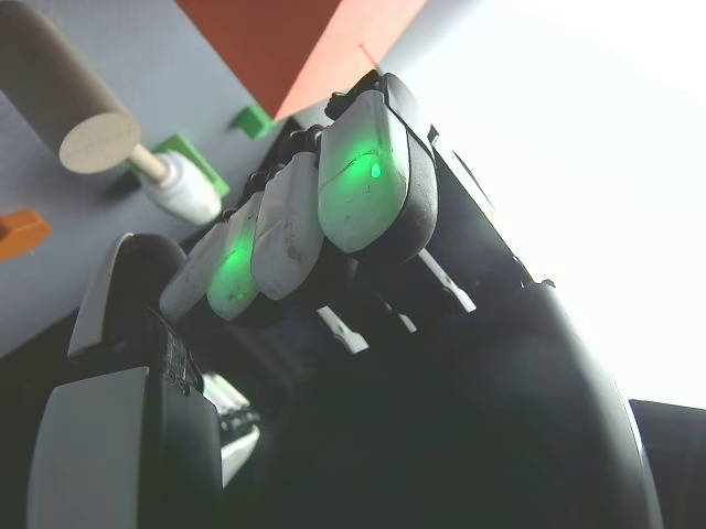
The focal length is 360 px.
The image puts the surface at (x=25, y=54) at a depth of 0.163 meters.
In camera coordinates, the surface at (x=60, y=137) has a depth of 0.163 meters.
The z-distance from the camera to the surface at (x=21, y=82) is 0.162 meters.
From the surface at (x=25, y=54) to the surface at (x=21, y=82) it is 0.014 meters.
